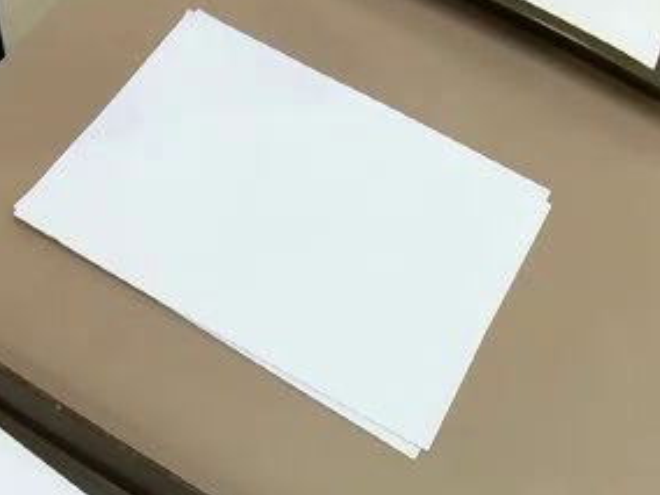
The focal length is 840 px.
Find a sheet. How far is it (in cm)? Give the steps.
Pixel: (326, 233)
Opposite edges: (113, 101), (486, 327)
Span in pixels = sqrt((486 - 113)^2 + (327 - 101)^2) = 436 px
Physical span ≈ 29.4 cm
Depth = focal length * physical span / span in pixels = 840 * 29.4 / 436 = 56.6 cm
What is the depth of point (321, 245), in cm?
53.2
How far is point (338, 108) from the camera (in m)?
0.578
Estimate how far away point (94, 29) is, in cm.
58.8
